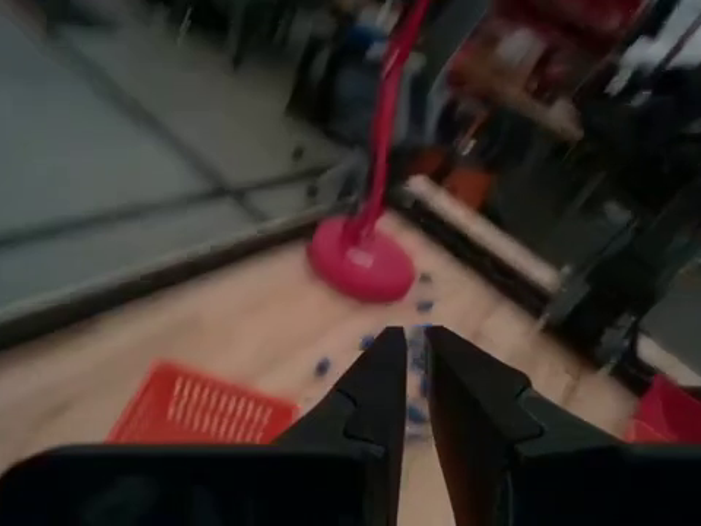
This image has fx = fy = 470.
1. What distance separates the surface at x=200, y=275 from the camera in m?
0.51m
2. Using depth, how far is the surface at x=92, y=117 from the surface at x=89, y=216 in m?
0.71m
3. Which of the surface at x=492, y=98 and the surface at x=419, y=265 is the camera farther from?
the surface at x=492, y=98
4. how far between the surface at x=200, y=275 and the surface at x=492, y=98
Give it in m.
2.44m
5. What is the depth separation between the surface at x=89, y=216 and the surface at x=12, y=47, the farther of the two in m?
0.66m
